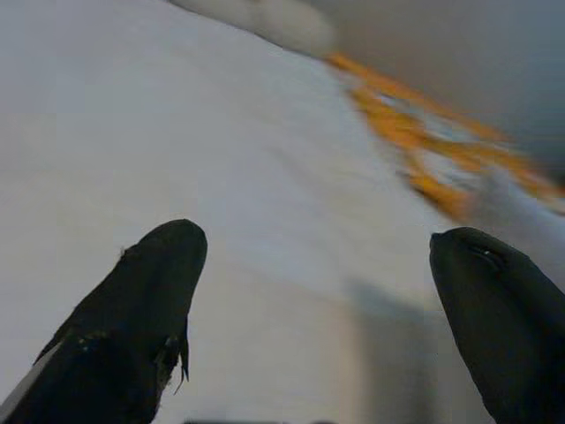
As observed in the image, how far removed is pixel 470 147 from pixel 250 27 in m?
0.633

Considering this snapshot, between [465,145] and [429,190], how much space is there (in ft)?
1.239

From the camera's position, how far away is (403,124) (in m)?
0.840

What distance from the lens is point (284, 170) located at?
0.490 m

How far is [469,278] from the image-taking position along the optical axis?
3.20 inches

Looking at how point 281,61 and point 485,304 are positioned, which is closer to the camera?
point 485,304

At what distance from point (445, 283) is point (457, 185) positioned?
2.011 ft

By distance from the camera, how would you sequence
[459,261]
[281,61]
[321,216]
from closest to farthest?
[459,261] → [321,216] → [281,61]

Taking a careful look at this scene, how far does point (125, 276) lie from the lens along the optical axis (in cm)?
7.0

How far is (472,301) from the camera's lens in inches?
3.12

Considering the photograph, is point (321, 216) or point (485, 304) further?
point (321, 216)

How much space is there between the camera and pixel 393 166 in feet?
2.177

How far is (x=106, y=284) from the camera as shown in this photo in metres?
0.068

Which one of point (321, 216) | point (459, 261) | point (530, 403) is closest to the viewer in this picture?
point (530, 403)

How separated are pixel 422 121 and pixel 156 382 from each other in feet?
3.110

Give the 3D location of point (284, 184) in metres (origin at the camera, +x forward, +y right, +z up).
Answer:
(0.467, 0.000, 0.039)

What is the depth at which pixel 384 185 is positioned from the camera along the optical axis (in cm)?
59.1

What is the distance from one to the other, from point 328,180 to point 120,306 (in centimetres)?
47.4

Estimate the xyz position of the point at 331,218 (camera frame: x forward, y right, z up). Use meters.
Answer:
(0.454, 0.059, -0.006)

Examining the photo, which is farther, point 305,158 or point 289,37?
point 289,37

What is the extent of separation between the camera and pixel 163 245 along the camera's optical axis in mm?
81

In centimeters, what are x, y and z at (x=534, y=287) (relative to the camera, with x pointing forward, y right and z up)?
(6.7, 4.7, -1.4)

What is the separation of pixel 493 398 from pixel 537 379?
1.4 centimetres
